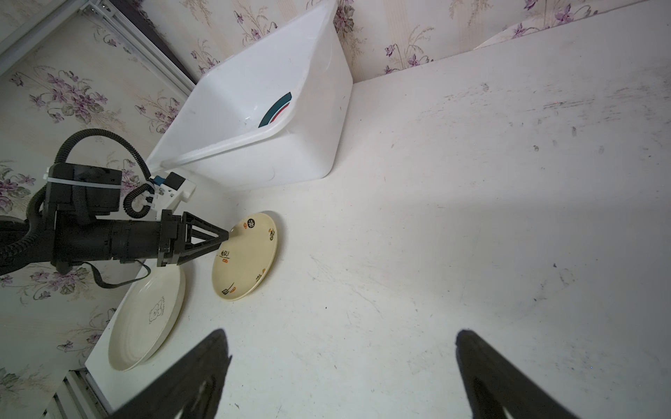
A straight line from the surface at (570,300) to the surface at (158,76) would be 39 inches long.
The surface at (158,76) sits 27 inches from the camera.
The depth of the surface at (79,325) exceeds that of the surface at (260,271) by 7 inches.
